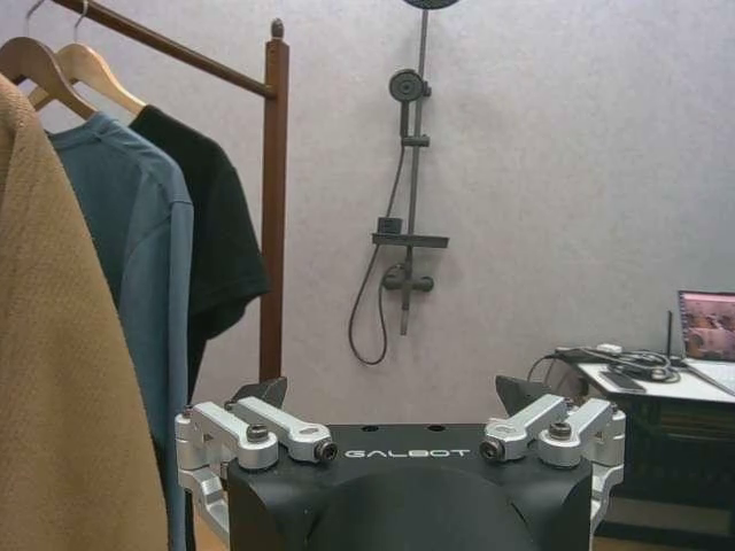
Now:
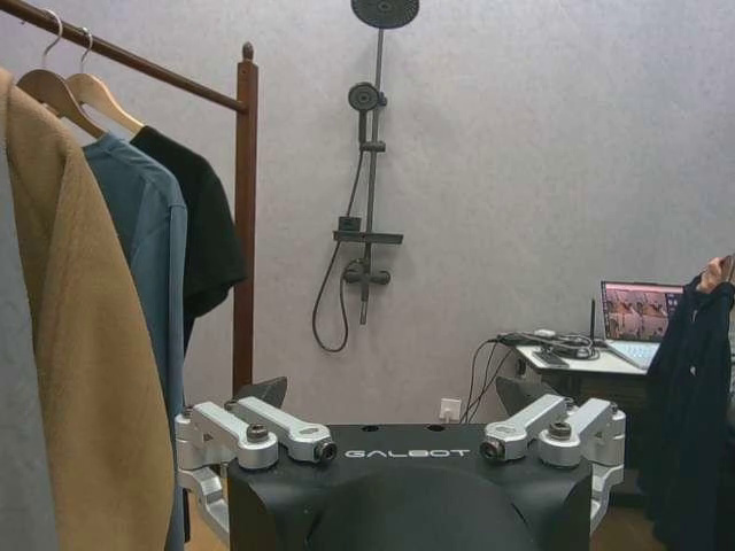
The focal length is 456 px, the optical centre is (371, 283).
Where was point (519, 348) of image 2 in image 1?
[582, 366]
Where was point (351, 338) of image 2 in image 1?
[391, 349]
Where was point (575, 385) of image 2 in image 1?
[653, 411]
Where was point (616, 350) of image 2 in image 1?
[699, 371]
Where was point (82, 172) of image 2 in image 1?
[39, 154]
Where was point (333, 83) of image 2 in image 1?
[373, 72]
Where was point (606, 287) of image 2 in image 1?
[685, 297]
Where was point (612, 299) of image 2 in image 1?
[693, 311]
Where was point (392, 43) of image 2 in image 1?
[437, 26]
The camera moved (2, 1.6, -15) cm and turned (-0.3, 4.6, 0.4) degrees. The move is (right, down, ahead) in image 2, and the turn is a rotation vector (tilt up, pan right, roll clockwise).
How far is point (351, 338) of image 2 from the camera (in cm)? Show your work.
Match in image 1: (391, 349)
Lens distortion: small
Corrected for the turn = (391, 349) rotated by (0.3, -4.6, -0.4) degrees = (355, 347)
Disparity in y = 347 - 338 = 9 px, too small to triangulate
Depth ~ 195.2 cm
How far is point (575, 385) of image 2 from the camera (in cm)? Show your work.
Match in image 1: (653, 411)
Lens distortion: small
Corrected for the turn = (653, 411) rotated by (0.3, -4.6, -0.4) degrees = (605, 401)
Disparity in x = 605 - 575 = 30 px
Pixels from centre = 605 - 371 = 234 px
Depth = (focal length * move right - pixels from centre * move ahead) / disparity = (456 * 2 - 234 * (-15)) / 30 = (912 - (-3510)) / 30 = 4422 / 30 = 147.4 cm
